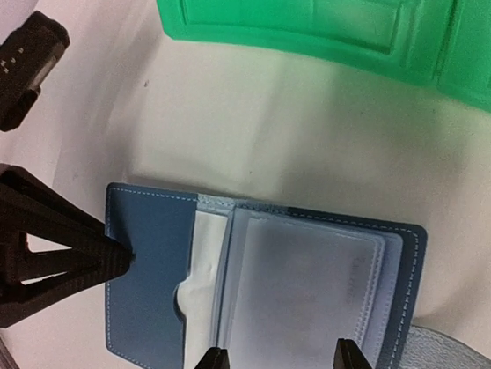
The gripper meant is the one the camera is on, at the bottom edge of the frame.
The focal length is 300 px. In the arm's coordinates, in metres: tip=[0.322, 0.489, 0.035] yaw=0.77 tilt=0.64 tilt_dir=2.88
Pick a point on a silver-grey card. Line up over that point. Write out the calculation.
Silver-grey card: at (299, 294)
Going straight down, the gripper lands at: (294, 337)
Error right in the picture ≈ 0.003 m
Error up in the picture ≈ 0.018 m
Picture right, in the arm's axes = (cos(yaw), sin(yaw)) = (cos(0.77), sin(0.77)) = (0.718, 0.696)
Picture up, in the arm's axes = (-sin(yaw), cos(yaw)) = (-0.696, 0.718)
Move = error right × picture right + error up × picture up = 0.003 × (0.718, 0.696) + 0.018 × (-0.696, 0.718) = (-0.010, 0.015) m
Target = tip + move = (0.322, 0.489) + (-0.010, 0.015) = (0.312, 0.504) m
Length of the move = √((-0.010)² + 0.015²) = 0.018 m
Lined up to begin with (within 0.02 m)? 0.018 < 0.02, so yes
